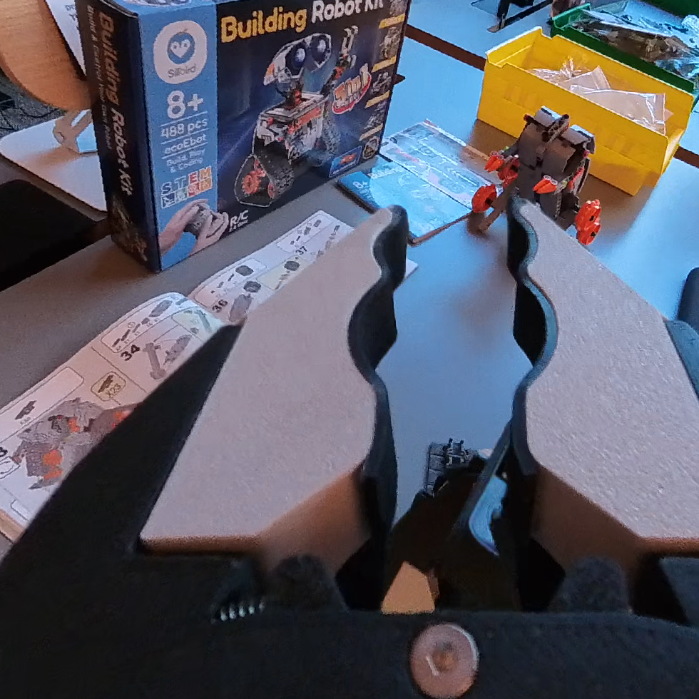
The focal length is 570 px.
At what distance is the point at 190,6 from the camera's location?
1.248 ft

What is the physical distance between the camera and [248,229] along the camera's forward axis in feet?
1.910

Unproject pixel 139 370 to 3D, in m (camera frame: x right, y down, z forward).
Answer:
(-0.140, 0.008, 0.448)

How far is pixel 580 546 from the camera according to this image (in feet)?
0.226

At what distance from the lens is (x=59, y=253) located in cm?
54.5

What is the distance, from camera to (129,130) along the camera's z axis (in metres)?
0.423

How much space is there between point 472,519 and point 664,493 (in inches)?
5.97

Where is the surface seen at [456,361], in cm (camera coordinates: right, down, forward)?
(9.9, 0.6, 50.7)

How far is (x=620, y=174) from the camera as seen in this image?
0.719 m

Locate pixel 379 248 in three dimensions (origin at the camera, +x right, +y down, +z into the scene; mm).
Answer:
(7, -21, 114)

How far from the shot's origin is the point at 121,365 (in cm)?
45.0

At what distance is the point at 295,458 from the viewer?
78 millimetres

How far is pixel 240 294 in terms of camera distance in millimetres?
518
